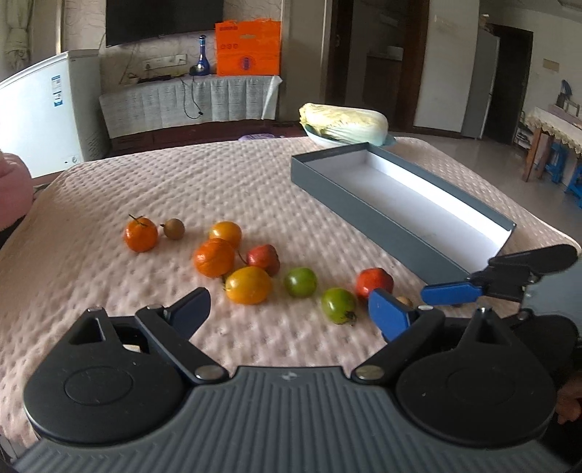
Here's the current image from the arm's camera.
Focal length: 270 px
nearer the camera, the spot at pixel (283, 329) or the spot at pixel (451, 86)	the spot at pixel (283, 329)
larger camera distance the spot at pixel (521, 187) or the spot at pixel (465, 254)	the spot at pixel (521, 187)
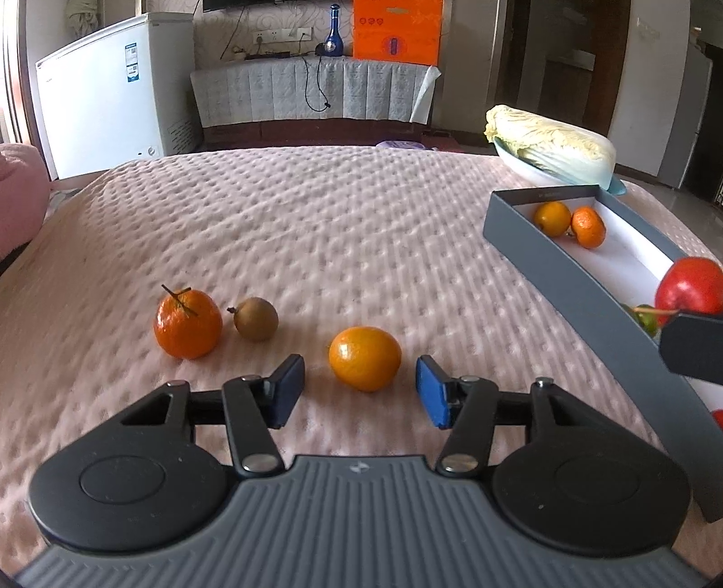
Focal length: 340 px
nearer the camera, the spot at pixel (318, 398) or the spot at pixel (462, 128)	the spot at pixel (318, 398)
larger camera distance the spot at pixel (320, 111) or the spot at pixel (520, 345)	the spot at pixel (320, 111)
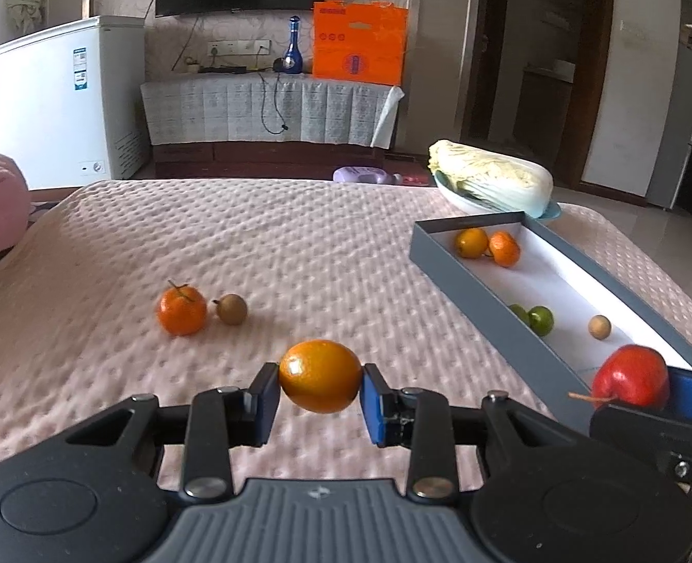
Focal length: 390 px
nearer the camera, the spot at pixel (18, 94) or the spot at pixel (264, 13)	the spot at pixel (18, 94)
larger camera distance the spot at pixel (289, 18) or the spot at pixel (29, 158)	the spot at pixel (289, 18)
